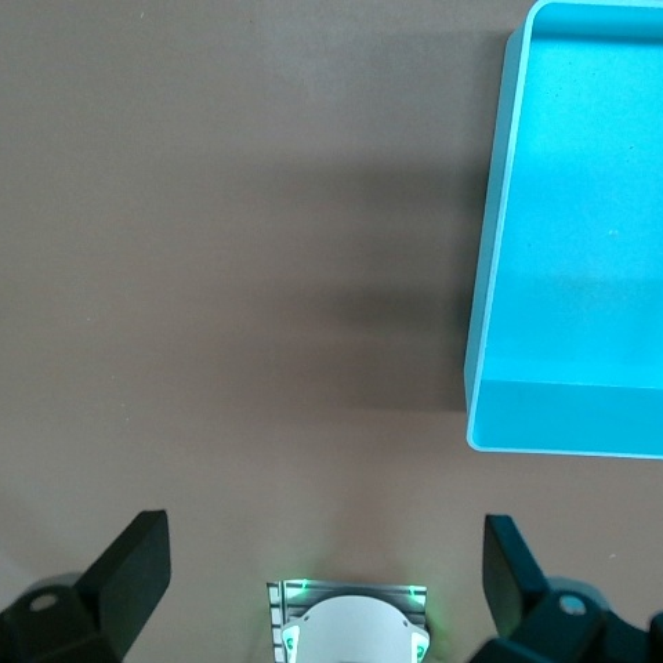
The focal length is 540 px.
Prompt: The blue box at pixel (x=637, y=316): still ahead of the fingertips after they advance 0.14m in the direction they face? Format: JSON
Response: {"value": true}

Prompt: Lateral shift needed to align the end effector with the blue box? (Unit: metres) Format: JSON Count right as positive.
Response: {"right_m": 0.26}

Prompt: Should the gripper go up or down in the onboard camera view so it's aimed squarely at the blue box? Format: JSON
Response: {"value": "up"}

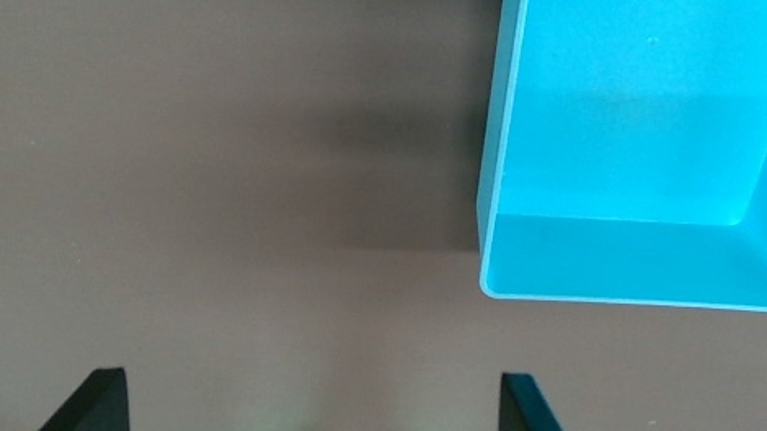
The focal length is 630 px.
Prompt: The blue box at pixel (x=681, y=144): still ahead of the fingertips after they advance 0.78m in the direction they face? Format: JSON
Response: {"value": false}

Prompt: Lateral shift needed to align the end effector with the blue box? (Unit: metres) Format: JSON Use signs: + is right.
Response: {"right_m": 0.26}

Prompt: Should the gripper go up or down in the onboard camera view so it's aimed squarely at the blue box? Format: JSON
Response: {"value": "up"}

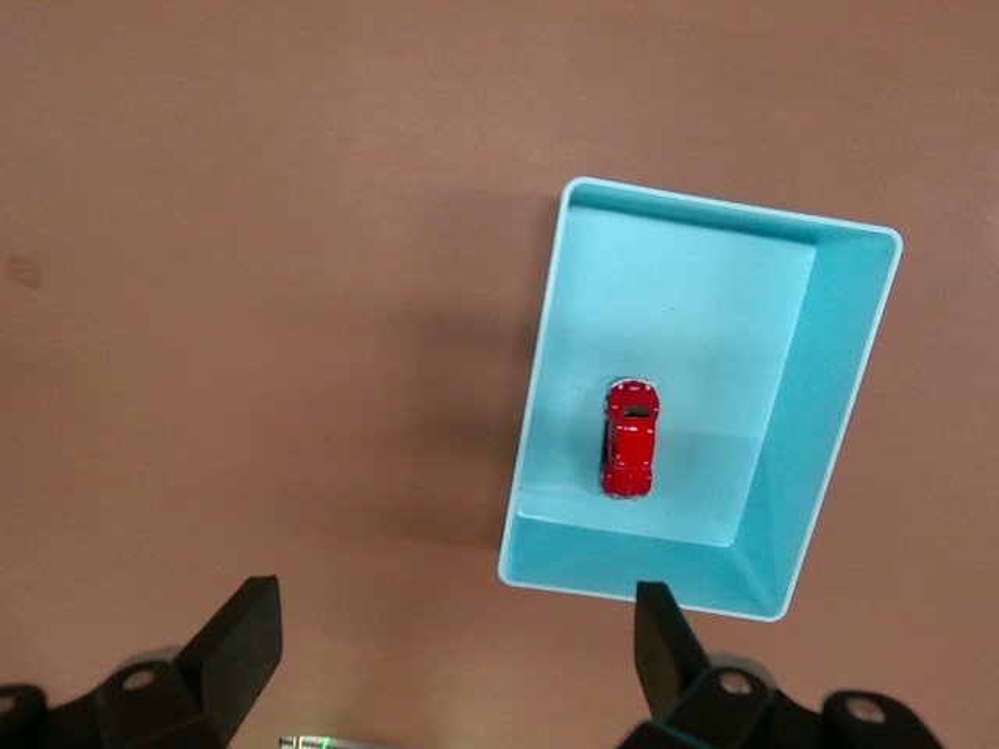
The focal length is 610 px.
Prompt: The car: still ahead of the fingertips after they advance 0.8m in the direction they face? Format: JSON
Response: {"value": false}

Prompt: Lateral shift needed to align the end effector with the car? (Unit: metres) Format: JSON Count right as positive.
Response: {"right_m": 0.13}

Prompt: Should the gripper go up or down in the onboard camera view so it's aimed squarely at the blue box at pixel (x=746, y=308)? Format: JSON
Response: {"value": "up"}

